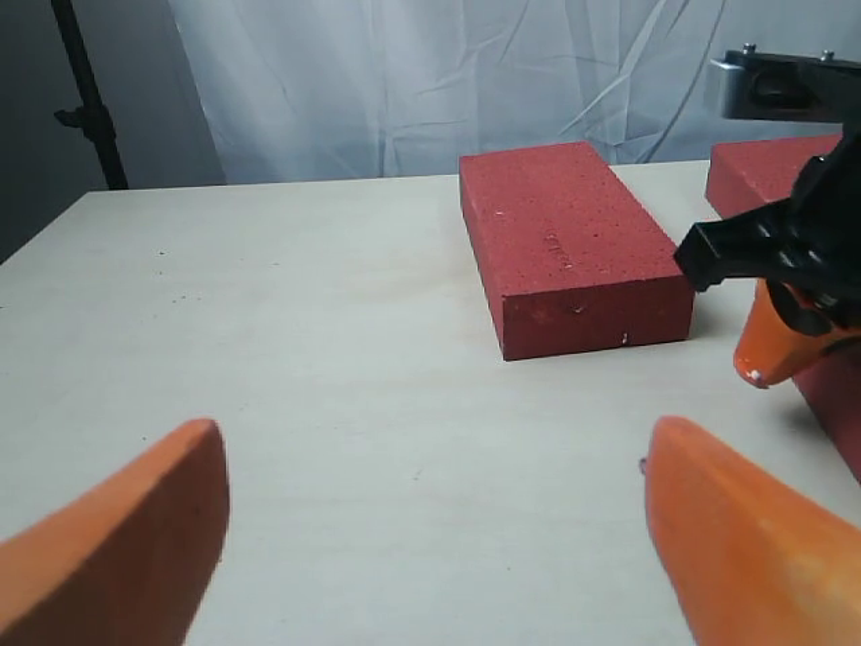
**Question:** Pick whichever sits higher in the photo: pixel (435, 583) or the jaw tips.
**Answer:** The jaw tips

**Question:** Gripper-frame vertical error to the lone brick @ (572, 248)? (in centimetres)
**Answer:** Down: 5.4 centimetres

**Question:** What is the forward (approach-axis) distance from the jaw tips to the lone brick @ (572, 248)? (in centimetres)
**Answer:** Approximately 32.0 centimetres

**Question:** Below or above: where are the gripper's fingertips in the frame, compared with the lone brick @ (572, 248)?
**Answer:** Below

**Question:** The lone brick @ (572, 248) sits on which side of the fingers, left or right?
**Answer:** Right

